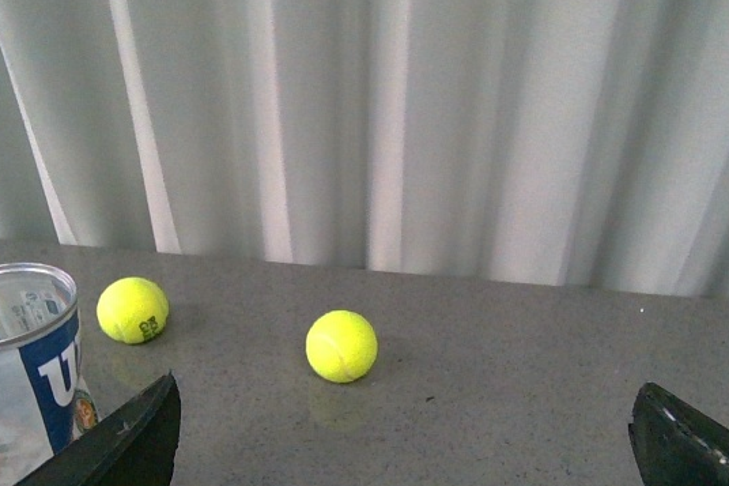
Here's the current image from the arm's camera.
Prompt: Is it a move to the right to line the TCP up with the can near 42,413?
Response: no

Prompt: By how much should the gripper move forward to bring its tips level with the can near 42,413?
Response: 12.3 cm

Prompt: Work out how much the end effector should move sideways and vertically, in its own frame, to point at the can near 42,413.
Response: left: 16.5 cm / down: 12.7 cm

